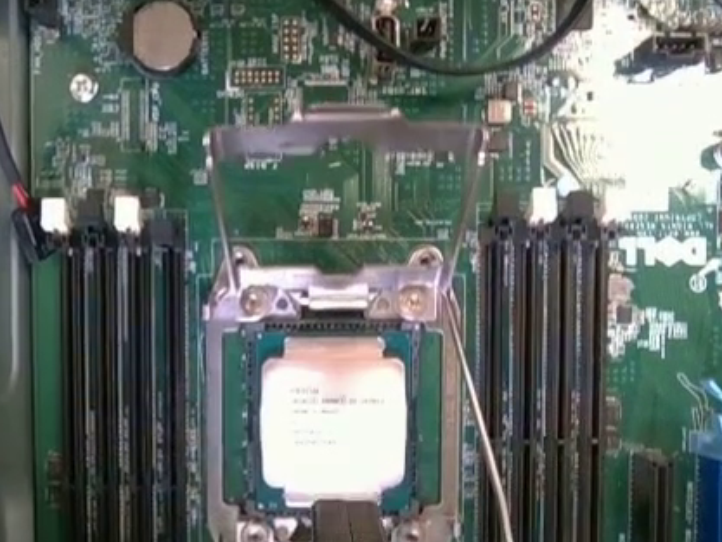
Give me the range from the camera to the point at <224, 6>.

Roughly 208 millimetres

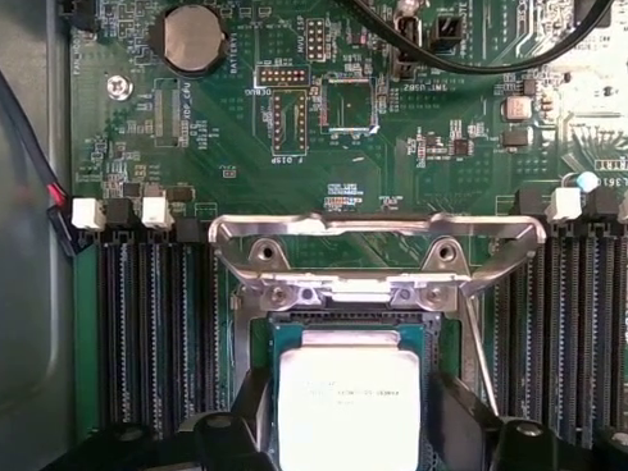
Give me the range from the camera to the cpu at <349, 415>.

Roughly 139 millimetres

